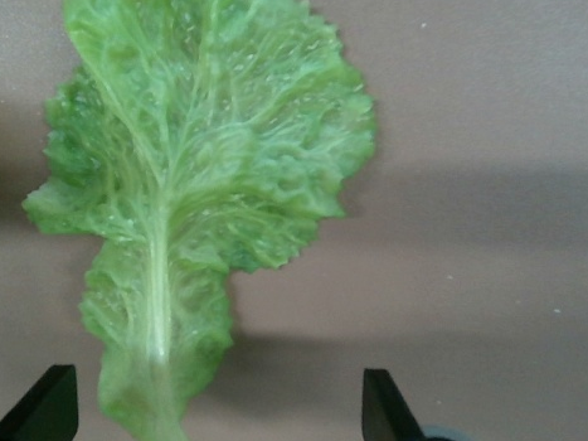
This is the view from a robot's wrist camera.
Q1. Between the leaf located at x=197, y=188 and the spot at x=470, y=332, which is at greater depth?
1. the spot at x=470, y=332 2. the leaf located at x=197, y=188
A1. 1

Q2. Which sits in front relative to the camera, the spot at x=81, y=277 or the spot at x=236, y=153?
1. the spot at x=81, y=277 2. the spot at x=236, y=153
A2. 2

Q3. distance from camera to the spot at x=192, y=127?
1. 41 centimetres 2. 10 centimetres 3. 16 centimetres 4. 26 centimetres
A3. 3

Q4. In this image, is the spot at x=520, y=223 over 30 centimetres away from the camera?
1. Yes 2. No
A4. 2

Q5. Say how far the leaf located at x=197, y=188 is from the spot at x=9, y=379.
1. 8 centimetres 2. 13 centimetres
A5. 2

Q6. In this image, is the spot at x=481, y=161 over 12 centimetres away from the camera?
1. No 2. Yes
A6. 2

